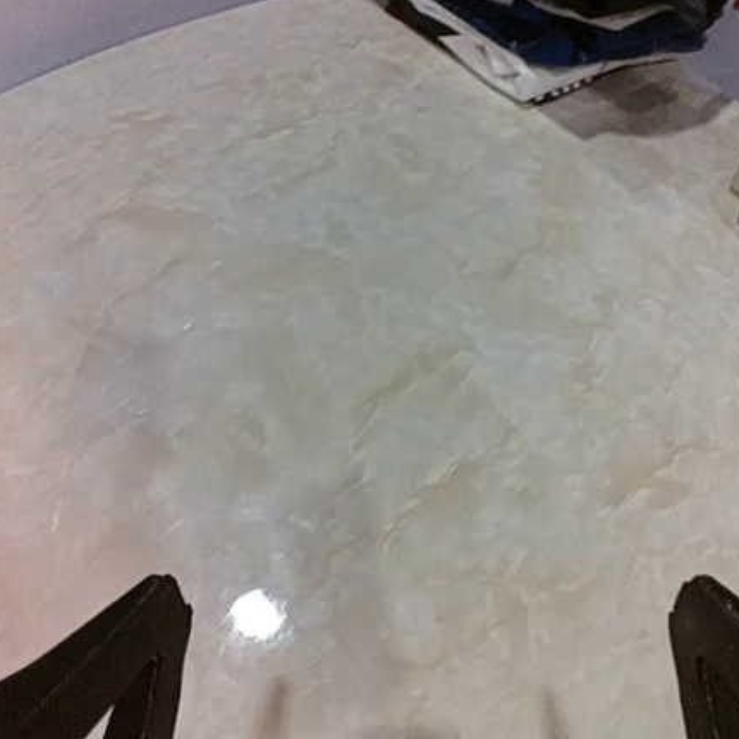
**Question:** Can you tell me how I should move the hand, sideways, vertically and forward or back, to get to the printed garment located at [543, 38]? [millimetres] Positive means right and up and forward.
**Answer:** [+82, +108, +369]

